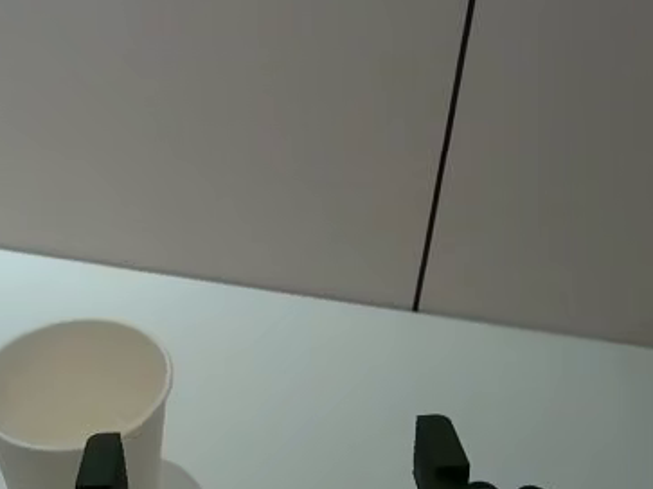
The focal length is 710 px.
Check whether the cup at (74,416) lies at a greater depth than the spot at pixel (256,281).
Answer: No
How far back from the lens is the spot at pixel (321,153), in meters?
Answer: The depth is 0.579 m.
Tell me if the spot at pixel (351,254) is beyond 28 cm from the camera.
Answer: Yes
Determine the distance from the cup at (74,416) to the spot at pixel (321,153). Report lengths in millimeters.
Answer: That's roughly 290 mm.
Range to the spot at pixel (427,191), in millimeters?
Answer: The camera is 588 mm from the spot at pixel (427,191).
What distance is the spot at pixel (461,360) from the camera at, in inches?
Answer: 23.6 in or so.
